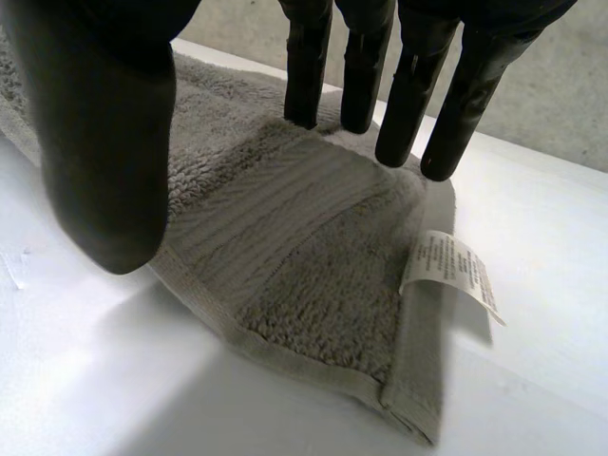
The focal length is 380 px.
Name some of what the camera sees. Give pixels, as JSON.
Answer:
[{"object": "white label", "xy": [455, 270]}]

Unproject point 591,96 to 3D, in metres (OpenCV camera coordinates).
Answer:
(0.404, -0.179, 0.515)

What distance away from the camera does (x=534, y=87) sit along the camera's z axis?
0.54 meters

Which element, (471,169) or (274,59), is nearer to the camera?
(471,169)

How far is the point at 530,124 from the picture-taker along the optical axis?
0.56 m

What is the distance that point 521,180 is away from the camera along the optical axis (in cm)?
44.8

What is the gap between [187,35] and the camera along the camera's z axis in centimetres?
78.8

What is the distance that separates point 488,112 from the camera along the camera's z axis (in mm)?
577

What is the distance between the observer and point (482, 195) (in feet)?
1.29

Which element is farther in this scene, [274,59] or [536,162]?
[274,59]

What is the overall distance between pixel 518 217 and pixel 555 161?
0.24 m

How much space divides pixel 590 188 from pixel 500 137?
6.16 inches

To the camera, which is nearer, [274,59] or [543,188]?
[543,188]

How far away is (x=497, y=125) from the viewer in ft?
1.90

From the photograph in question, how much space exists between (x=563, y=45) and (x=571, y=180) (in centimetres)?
19.3

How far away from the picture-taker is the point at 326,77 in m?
0.68

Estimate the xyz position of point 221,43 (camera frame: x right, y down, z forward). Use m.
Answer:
(-0.160, -0.369, 0.756)

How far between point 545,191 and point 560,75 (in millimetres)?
209
